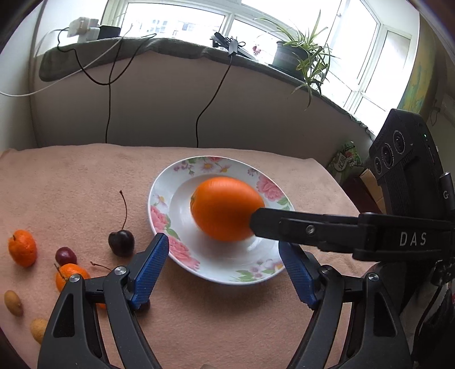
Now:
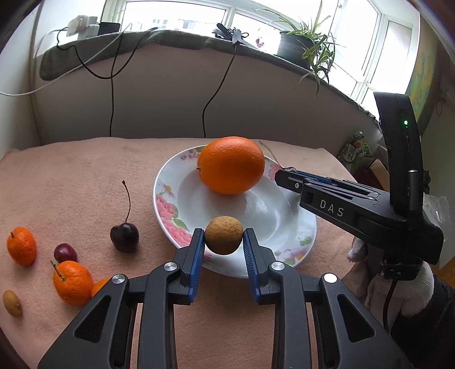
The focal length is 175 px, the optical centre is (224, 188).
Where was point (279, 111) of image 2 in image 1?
[271, 121]
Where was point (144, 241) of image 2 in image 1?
[139, 247]
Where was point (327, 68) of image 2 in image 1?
[320, 81]
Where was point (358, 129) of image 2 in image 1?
[349, 139]
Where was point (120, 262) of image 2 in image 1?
[117, 265]
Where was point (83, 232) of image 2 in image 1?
[82, 237]
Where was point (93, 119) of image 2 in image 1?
[90, 123]
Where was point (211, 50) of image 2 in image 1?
[207, 60]
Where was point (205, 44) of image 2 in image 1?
[202, 54]
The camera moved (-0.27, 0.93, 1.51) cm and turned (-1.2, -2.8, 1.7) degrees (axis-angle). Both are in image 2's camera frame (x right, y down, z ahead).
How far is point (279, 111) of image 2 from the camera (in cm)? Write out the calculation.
Match in image 1: (271, 121)
Lens distortion: too large to triangulate
Depth ≈ 46.3 cm
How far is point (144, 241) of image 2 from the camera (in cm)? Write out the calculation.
Match in image 1: (139, 247)
Lens distortion: too large to triangulate
Depth ≈ 14.7 cm
